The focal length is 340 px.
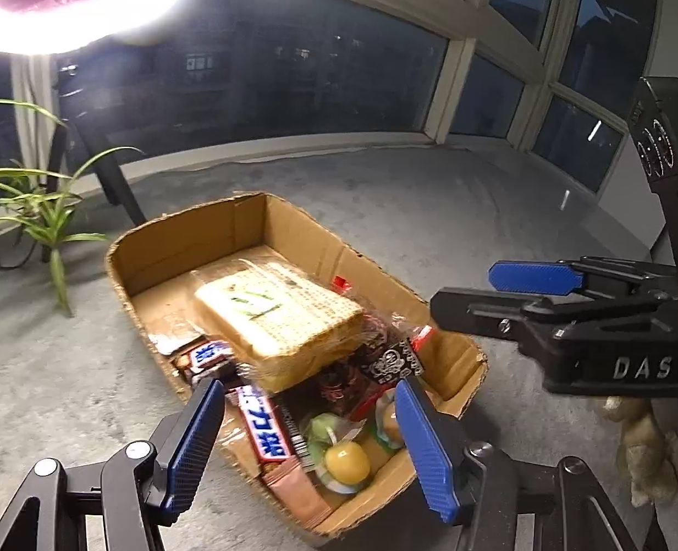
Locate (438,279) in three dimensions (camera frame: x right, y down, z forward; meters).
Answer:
(0.116, 0.003, 0.382)

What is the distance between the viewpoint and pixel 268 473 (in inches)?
6.43

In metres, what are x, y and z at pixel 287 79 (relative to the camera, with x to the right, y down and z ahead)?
(-0.082, -0.342, 0.512)

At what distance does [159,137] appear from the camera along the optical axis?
42.8cm

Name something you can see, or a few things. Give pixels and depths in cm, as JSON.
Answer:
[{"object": "open cardboard box", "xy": [218, 238], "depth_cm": 30.8}]

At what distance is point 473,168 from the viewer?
78.8 cm

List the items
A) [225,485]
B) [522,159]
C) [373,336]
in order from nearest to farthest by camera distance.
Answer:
[225,485], [373,336], [522,159]

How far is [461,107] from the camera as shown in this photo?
90.7 cm

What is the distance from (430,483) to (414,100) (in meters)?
0.860

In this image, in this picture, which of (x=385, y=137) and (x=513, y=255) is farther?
(x=385, y=137)

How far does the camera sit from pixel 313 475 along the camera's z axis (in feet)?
0.567

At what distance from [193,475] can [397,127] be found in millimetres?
851

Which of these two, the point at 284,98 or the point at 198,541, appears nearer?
the point at 198,541

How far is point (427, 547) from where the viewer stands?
0.527 ft

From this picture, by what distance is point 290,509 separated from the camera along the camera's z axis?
0.508 ft

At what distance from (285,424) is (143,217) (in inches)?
10.81

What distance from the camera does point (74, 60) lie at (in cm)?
18.4

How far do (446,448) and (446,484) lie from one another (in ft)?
0.036
